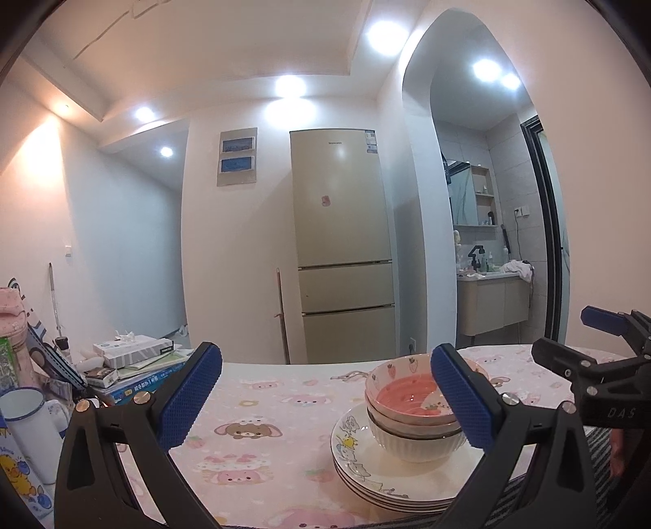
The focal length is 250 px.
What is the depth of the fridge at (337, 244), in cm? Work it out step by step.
Actual span ≈ 50.3 cm
Endpoints: (297, 248), (389, 241)
Span in pixels = √((389 - 297)² + (248 - 241)²) = 92 px
Distance from the camera = focal length × actual span / span in pixels = 250 × 50.3 / 92 = 136.7 cm
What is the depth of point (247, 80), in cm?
150.1
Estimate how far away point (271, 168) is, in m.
1.781
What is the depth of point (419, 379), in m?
0.257
